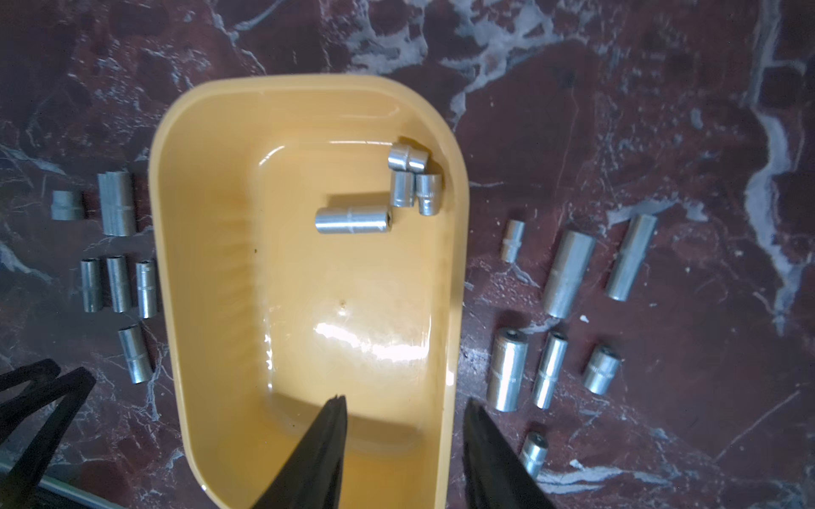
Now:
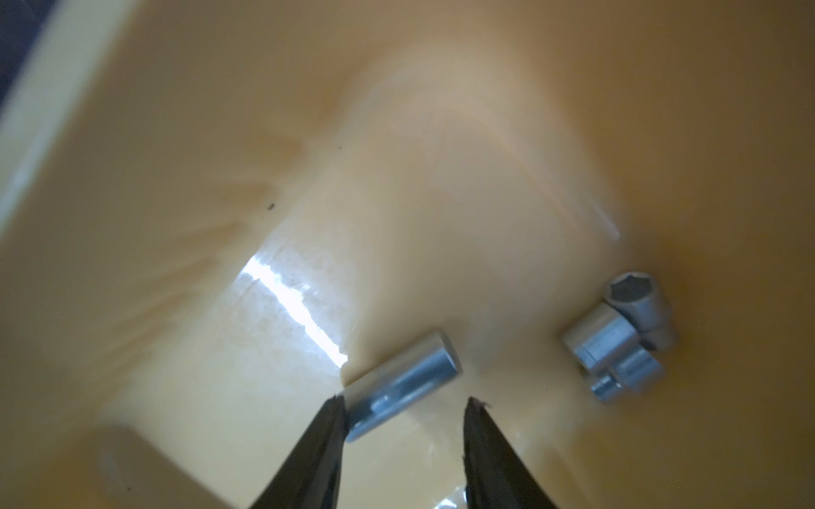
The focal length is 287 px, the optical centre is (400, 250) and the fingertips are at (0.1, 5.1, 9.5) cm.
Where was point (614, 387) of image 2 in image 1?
[430, 203]
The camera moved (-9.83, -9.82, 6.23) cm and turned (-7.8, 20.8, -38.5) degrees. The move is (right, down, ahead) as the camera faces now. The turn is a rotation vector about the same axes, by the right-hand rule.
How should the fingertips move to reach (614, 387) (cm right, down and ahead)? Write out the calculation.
Same point in image 1: (430, 203)
Lens distortion: small
Corrected for the turn = (430, 203) rotated by (7.8, -20.8, 38.5) degrees = (369, 159)
Disparity in x = 369 - 614 = -245 px
Pixels from centre = 369 - 400 = -31 px
Depth = (focal length * move right - pixels from centre * move ahead) / disparity = (287 * (-9.83) - (-31) * 6.23) / (-245) = (-2821.21 - (-193.13)) / (-245) = -2628.08 / (-245) = 10.7 cm
Right of the camera ~ 8.0 cm
Down from the camera ~ 4.8 cm
From the fingertips = (right, down, depth) - fingertips = (8.0, 4.8, 10.7) - (0.1, 5.1, 9.5) = (7.9, -0.3, 1.2) cm
If I closed now, would that point be between the fingertips? no
